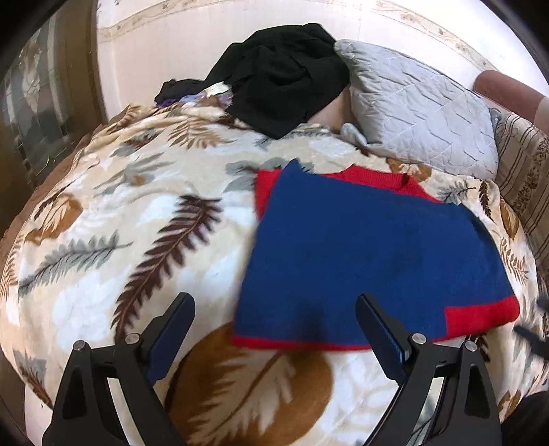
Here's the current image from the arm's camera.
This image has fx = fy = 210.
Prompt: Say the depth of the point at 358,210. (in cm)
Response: Approximately 24.5 centimetres.

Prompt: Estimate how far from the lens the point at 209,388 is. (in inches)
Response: About 4.9 inches from the camera.

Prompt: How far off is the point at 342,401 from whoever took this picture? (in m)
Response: Around 0.122 metres.

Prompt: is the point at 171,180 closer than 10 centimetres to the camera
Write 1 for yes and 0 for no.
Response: 0

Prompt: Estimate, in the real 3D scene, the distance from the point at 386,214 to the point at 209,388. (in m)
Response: Roughly 0.268 metres.

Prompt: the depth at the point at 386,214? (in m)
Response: I'd estimate 0.242 metres.

